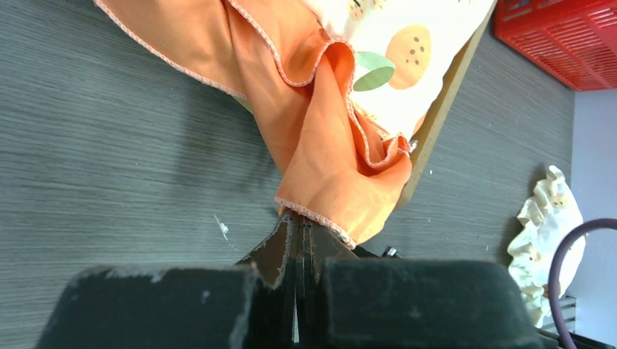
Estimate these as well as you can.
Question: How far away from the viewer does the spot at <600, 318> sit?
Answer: 0.670 m from the camera.

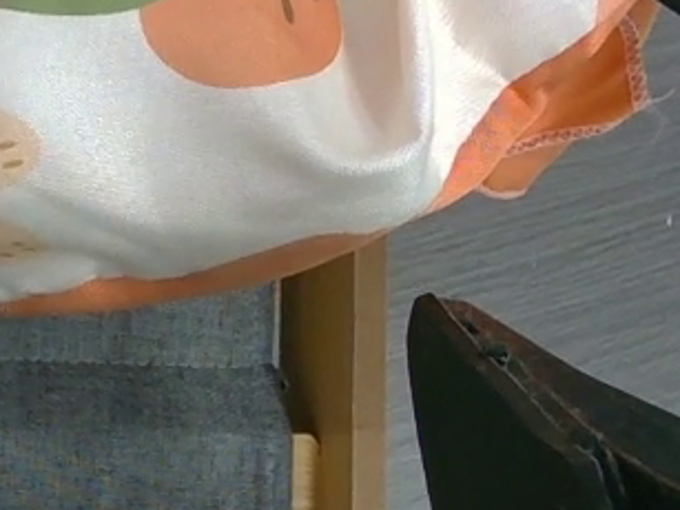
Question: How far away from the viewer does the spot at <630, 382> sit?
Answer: 0.406 m from the camera.

